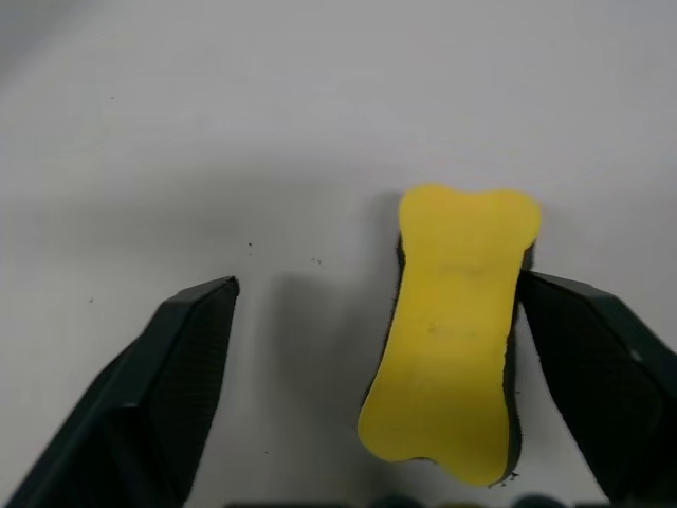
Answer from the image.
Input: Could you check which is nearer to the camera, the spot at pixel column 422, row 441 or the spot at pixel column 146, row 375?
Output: The spot at pixel column 146, row 375
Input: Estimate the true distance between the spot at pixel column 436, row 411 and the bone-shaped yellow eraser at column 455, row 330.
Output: 2 centimetres
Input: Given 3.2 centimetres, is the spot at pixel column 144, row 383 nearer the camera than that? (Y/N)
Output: N
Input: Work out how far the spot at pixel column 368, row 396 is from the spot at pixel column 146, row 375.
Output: 5 centimetres
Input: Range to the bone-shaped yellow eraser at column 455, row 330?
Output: 9 centimetres
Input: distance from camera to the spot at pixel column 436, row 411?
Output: 9 centimetres
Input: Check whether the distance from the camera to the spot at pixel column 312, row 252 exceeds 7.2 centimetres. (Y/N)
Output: Y
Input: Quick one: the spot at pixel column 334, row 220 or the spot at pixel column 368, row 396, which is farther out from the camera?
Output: The spot at pixel column 334, row 220
